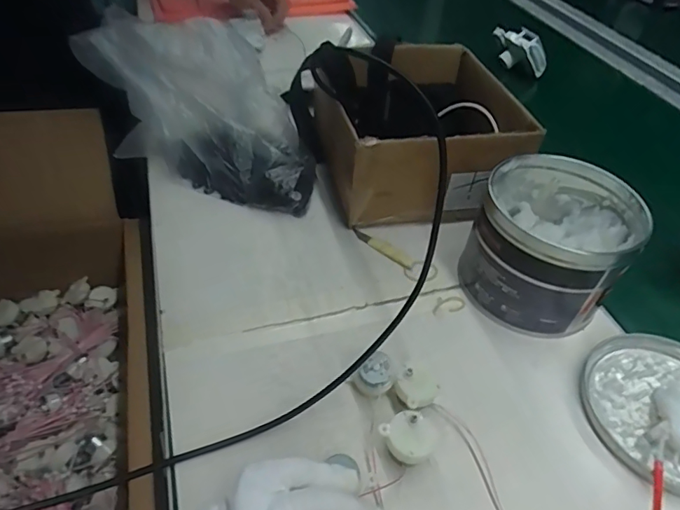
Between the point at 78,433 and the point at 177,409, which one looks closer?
the point at 177,409

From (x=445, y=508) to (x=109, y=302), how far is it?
1.595ft

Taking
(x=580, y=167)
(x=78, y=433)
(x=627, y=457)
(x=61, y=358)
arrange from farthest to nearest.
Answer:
(x=61, y=358) > (x=78, y=433) > (x=580, y=167) > (x=627, y=457)

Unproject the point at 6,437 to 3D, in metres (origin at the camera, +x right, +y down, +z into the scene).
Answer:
(-0.328, 0.179, 0.476)

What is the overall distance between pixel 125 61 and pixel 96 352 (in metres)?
0.33

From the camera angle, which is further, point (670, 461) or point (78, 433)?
point (78, 433)

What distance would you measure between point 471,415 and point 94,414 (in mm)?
395

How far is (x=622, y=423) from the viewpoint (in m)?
0.37

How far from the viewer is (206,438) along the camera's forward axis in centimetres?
33.2

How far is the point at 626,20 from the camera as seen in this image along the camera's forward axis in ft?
3.91

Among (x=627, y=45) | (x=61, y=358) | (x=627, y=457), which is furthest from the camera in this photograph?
(x=627, y=45)

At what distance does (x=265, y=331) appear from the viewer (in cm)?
40.1

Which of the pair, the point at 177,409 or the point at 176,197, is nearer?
the point at 177,409

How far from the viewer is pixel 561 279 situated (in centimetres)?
37.9

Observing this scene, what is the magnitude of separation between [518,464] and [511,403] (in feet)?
0.15

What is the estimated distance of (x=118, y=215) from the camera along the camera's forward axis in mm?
598

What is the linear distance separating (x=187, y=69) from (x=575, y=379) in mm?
469

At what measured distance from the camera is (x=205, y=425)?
0.34 meters

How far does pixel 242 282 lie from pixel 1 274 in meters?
0.37

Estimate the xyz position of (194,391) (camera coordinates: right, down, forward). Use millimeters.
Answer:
(-108, 101, 359)

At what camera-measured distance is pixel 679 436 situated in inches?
13.69

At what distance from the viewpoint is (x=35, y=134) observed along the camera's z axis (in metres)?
0.53

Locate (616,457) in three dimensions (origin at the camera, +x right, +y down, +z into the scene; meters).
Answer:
(0.198, 0.145, 0.346)
